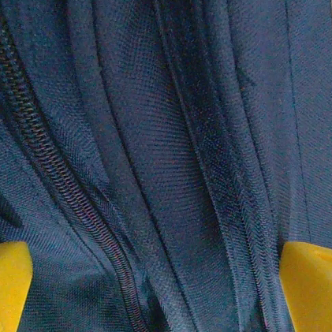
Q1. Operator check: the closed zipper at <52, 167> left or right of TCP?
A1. left

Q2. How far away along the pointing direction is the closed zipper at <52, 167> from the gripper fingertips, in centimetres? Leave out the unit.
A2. 0.6

